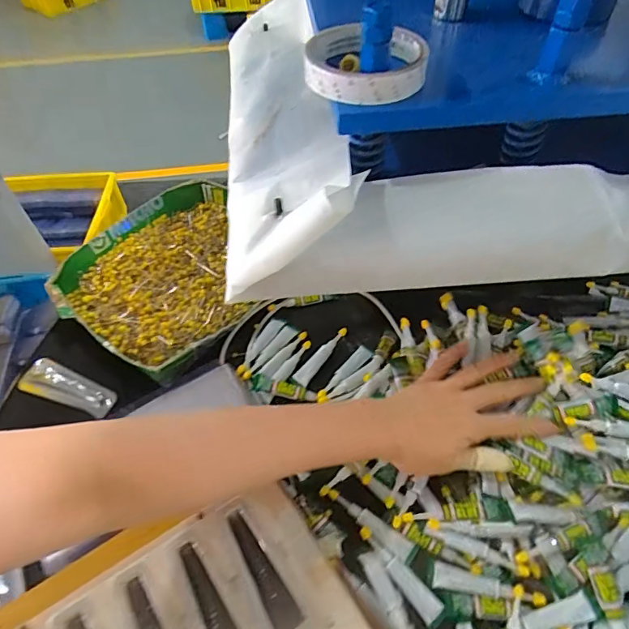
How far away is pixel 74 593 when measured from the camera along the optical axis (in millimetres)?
328

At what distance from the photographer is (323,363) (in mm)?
471

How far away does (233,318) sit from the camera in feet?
1.598

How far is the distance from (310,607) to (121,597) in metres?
0.134

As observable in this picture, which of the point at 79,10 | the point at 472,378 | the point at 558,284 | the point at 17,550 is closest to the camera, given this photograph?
the point at 17,550

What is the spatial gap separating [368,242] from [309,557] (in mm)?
234

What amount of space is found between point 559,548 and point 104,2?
7.057ft

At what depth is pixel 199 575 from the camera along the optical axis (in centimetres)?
33.7

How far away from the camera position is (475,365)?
41.6 cm

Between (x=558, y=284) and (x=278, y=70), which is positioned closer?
(x=278, y=70)

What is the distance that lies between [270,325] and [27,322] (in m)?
0.470

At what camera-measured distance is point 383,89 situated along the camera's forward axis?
0.305 metres

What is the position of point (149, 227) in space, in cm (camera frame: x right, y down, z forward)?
(-20.0, -10.5, 56.0)

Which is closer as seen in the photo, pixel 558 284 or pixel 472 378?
pixel 472 378

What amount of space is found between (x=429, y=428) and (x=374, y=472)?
0.067 metres

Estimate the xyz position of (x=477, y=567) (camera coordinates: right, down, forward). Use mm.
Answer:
(127, 196, 359)

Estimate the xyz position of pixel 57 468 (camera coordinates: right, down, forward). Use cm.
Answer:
(-14.1, 8.4, 25.4)

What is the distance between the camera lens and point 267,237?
327 millimetres

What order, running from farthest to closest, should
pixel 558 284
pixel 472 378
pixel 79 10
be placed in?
pixel 79 10, pixel 558 284, pixel 472 378

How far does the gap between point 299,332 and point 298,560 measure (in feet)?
0.729

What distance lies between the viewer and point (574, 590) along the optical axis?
33.4 centimetres

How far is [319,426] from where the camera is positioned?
329mm

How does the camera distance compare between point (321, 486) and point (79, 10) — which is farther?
point (79, 10)
